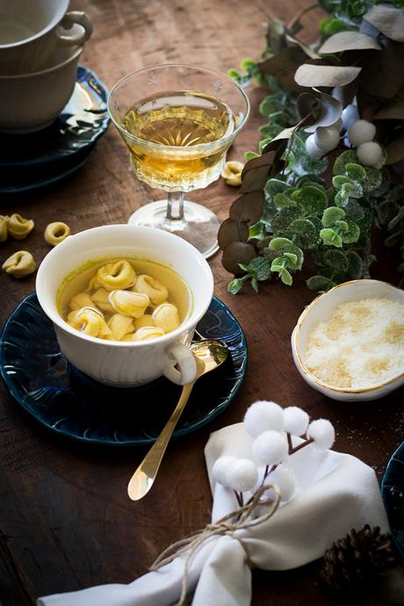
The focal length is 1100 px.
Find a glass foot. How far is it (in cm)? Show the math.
Location: (183, 227)
Opposite edges: (135, 211), (217, 234)
Apparent size = sqrt((217 - 135)^2 + (234 - 211)^2) = 85 px
Actual size: about 6.0 cm
Depth = focal length * actual size / apparent size = 1100 * 6.0 / 85 = 77.6 cm
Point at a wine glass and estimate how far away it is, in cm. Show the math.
Location: (178, 141)
Opposite edges: (173, 64), (205, 256)
Apparent size = sqrt((205 - 173)^2 + (256 - 64)^2) = 195 px
Actual size: about 13.3 cm
Depth = focal length * actual size / apparent size = 1100 * 13.3 / 195 = 75.0 cm
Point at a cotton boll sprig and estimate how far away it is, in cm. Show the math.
Location: (271, 450)
Opposite edges: (227, 487), (308, 416)
Apparent size = sqrt((308 - 227)^2 + (487 - 416)^2) = 108 px
Actual size: about 5.6 cm
Depth = focal length * actual size / apparent size = 1100 * 5.6 / 108 = 57.0 cm
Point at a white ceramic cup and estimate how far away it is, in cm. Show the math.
Location: (127, 353)
Opposite edges: (87, 230), (178, 383)
Apparent size = sqrt((178 - 87)^2 + (383 - 230)^2) = 178 px
Actual size: about 10.0 cm
Depth = focal length * actual size / apparent size = 1100 * 10.0 / 178 = 61.8 cm
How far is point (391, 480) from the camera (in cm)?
59.4
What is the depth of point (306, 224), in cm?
70.3
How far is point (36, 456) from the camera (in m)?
0.610
